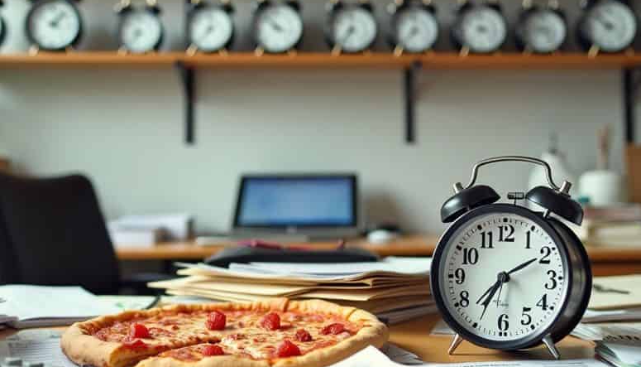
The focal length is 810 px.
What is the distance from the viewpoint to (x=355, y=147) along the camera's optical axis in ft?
11.6

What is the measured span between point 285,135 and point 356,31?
21.7 inches

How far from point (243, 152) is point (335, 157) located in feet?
1.31

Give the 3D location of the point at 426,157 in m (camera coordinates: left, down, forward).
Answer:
(-0.46, -0.11, 3.53)

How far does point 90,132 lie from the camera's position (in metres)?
3.49

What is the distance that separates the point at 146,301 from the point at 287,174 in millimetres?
1966

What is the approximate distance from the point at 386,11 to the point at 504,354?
2.65 m

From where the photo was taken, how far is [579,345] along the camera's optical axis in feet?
3.57

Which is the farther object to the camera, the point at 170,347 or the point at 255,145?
the point at 255,145

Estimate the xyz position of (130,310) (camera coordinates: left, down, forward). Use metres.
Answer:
(0.29, 0.19, 1.24)

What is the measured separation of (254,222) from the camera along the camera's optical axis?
3.29m

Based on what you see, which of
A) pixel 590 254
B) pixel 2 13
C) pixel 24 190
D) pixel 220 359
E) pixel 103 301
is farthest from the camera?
pixel 2 13

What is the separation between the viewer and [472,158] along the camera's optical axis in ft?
11.6

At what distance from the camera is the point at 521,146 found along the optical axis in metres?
3.56

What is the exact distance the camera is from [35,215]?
2283 millimetres

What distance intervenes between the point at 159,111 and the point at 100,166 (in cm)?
34

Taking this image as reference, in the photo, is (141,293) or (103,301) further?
(141,293)

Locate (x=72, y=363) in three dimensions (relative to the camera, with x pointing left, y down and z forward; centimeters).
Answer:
(30, 21, 98)

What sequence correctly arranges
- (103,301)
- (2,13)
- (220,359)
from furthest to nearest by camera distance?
(2,13) > (103,301) > (220,359)

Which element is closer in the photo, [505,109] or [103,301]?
[103,301]

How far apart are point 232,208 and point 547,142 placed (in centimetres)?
140

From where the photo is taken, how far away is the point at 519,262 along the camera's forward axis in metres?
1.04

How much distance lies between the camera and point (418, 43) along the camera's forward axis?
332 cm
